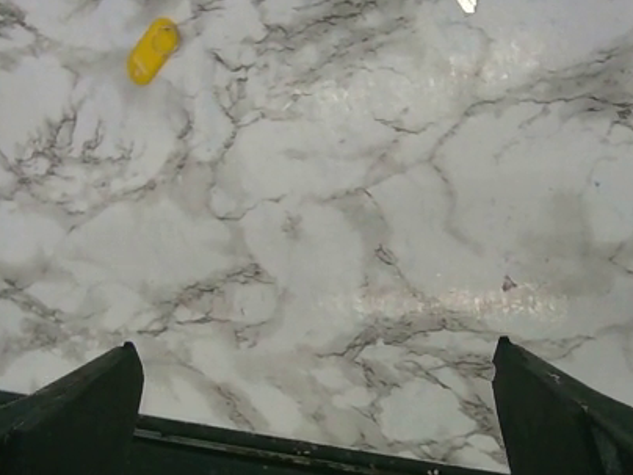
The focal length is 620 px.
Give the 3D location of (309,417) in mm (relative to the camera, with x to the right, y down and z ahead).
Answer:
(-4, 116, 390)

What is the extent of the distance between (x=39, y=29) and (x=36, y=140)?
3.09 inches

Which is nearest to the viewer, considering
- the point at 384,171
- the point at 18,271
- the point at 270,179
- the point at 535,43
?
the point at 535,43

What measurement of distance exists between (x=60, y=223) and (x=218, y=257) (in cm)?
15.1

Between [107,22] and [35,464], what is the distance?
0.37 meters

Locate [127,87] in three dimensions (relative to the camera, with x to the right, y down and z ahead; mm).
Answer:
(-124, -98, 415)

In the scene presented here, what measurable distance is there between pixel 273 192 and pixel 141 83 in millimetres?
118

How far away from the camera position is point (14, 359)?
1.765 ft

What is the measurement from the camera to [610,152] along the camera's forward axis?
10.92 inches

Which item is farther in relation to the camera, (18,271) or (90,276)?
(18,271)

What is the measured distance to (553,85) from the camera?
285 mm

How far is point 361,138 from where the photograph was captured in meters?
0.34

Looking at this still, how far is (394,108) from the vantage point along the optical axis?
12.82 inches

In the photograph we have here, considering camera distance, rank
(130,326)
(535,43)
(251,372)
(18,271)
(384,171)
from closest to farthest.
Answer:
(535,43) → (384,171) → (251,372) → (130,326) → (18,271)

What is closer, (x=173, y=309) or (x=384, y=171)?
(x=384, y=171)

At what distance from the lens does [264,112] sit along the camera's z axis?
1.202ft

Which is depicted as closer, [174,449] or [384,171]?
[384,171]

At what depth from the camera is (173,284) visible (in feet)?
1.40

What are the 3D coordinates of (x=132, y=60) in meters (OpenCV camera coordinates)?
(-0.118, -0.113, 0.407)

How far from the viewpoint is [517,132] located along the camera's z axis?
297 mm

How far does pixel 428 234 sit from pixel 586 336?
9.5cm

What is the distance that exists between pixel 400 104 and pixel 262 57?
0.294 ft

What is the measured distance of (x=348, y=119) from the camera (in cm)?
34.0
